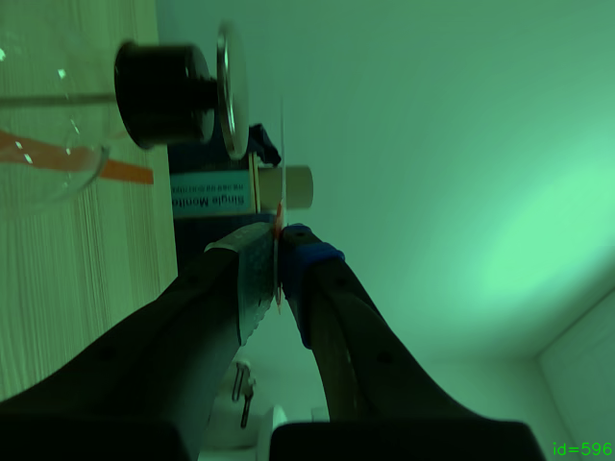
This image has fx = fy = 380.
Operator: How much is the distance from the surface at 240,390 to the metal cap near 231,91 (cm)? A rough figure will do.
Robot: 229 cm
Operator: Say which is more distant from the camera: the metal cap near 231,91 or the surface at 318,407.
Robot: the surface at 318,407
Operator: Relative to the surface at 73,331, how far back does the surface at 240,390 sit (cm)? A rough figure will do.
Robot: 188 cm
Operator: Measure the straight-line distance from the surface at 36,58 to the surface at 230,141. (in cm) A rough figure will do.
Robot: 23 cm
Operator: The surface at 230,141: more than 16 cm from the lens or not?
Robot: no
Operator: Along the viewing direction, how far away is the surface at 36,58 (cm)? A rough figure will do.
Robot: 26 cm
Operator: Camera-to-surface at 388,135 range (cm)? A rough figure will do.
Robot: 107 cm
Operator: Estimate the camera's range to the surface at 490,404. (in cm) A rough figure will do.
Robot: 231 cm
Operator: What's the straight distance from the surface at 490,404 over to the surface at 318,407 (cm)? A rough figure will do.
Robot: 108 cm
